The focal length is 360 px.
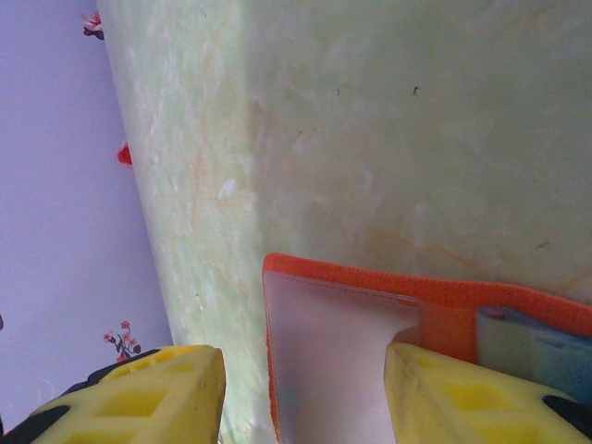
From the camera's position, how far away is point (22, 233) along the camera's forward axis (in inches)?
18.21

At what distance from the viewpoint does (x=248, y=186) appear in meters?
0.17

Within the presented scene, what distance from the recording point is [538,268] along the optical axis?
0.07 metres

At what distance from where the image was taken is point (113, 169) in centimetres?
51.0

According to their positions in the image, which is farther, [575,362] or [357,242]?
[357,242]

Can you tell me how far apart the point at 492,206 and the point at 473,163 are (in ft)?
0.03

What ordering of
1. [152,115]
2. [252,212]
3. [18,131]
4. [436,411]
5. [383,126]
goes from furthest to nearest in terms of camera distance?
[18,131] > [152,115] > [252,212] > [383,126] > [436,411]

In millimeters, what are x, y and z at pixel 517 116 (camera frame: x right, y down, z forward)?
(42, -20, 68)

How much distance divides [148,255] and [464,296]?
0.54 metres

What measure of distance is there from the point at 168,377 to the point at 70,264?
0.51 meters

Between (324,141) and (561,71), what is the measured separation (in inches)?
2.70

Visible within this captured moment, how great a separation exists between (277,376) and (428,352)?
6.3cm

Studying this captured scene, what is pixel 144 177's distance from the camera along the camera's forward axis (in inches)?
15.47

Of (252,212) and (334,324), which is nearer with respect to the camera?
(334,324)

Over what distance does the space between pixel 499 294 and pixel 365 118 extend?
56 millimetres

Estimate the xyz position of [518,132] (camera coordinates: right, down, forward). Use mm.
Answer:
(42, -17, 68)

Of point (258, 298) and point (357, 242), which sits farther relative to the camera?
point (258, 298)

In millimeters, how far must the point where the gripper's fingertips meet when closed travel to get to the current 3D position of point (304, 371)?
28

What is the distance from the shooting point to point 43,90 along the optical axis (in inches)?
18.09

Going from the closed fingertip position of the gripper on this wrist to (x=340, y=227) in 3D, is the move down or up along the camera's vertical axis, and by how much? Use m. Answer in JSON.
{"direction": "up", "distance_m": 0.035}

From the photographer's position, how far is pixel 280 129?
0.14 m

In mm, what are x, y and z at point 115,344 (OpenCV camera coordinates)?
(-275, 183, 536)

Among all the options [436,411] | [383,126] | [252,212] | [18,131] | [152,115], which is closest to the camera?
[436,411]

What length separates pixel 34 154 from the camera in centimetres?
46.1

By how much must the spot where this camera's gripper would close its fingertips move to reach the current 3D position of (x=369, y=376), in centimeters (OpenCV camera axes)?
(1.8, 0.7, 0.9)

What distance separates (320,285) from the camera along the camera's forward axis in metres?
0.10

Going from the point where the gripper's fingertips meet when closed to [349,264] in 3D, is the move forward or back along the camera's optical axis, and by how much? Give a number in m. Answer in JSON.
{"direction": "forward", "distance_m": 0.029}
